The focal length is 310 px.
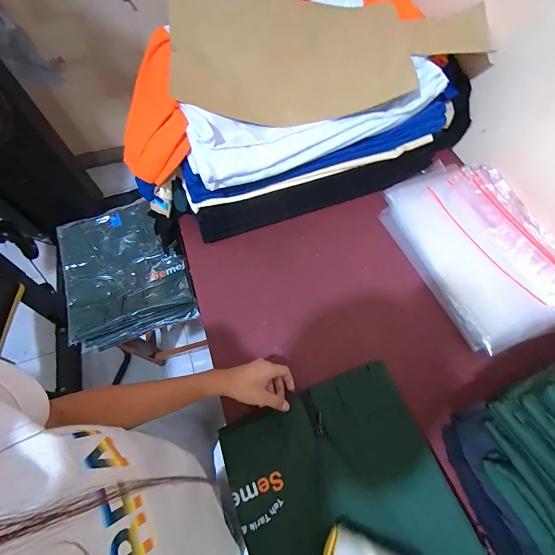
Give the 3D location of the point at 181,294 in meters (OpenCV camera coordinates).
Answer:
(-0.220, 0.040, 0.703)

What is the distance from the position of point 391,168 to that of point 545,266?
1.082ft

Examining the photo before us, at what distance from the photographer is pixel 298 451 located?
45.4cm

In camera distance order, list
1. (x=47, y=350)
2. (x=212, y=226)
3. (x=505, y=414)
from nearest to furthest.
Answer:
(x=505, y=414) → (x=212, y=226) → (x=47, y=350)

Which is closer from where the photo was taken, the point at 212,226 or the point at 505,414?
the point at 505,414

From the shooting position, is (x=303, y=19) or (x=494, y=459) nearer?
(x=494, y=459)

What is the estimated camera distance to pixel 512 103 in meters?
0.617

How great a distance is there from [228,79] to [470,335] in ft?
2.106

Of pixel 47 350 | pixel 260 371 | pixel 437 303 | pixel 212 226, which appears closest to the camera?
pixel 260 371

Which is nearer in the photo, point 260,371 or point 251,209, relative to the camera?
point 260,371

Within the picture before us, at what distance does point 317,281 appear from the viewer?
56.7 cm

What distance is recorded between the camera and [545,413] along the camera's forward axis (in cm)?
28.0

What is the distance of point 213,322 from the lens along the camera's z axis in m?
0.541

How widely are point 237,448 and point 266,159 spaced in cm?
47.4

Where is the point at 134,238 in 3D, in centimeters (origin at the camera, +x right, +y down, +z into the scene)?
(-36.4, -10.0, 77.8)

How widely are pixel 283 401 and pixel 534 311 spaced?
0.436 meters

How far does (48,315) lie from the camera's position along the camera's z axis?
121.8cm

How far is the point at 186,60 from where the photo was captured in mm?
551

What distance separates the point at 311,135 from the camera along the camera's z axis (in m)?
0.565

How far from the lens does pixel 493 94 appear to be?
62.1 centimetres

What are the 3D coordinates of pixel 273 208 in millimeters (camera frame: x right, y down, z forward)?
(-8, -137, 612)

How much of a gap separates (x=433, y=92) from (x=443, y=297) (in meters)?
0.380

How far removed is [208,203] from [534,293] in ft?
1.969
